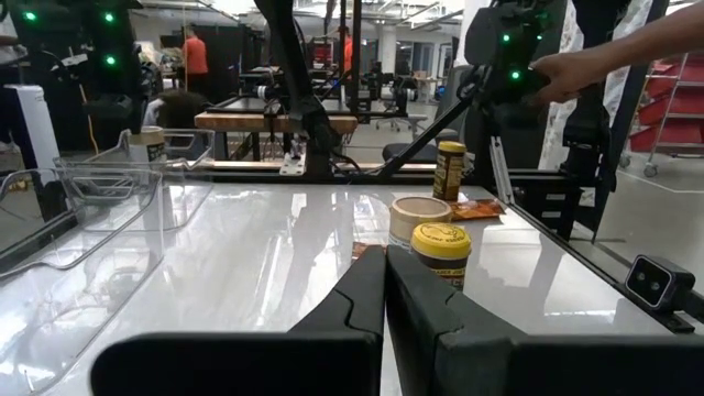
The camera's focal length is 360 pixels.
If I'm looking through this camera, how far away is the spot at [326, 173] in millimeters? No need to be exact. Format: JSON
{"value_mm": 761}
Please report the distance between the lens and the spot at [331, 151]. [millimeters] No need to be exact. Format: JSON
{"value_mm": 753}
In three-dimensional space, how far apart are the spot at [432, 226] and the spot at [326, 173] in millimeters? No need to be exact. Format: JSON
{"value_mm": 481}
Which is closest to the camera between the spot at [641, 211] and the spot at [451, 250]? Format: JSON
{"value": "spot at [451, 250]"}
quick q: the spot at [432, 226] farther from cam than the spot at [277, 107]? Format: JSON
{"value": false}
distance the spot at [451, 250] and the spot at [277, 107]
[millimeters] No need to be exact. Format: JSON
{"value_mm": 1740}
